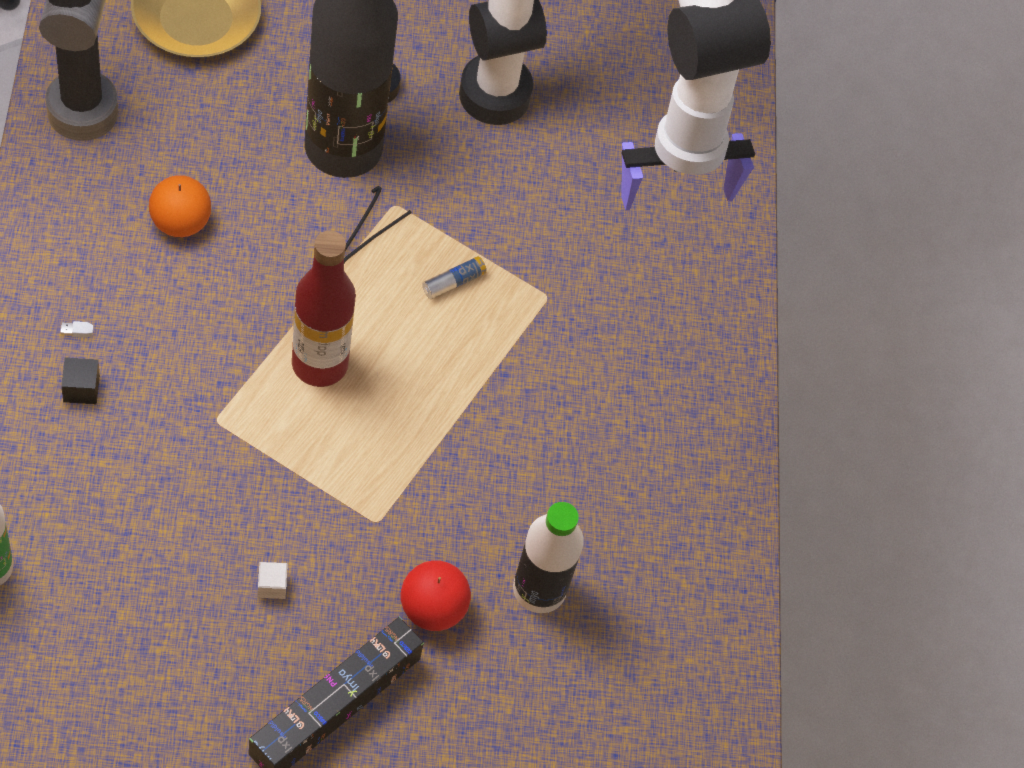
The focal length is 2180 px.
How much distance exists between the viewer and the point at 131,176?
2393 mm

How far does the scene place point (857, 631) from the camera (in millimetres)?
3119

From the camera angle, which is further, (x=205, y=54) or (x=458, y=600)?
(x=205, y=54)

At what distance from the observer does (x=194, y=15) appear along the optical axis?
2.505 meters

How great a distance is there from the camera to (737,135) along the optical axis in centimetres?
200.7

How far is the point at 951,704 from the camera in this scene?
3.081m

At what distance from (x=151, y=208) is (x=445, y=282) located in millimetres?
323

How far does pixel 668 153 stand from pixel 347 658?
1.891 feet

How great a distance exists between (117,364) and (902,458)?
1.411 metres

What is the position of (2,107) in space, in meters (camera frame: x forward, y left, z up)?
(3.383, 0.790, 0.429)

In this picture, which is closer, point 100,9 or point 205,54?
point 100,9

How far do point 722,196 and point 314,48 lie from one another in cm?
50.9

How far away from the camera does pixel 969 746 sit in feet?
10.016

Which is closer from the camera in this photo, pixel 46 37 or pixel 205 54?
pixel 46 37

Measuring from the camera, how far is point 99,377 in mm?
2265

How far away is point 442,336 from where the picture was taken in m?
2.339

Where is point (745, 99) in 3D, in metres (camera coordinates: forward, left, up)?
(2.546, -0.272, 0.332)
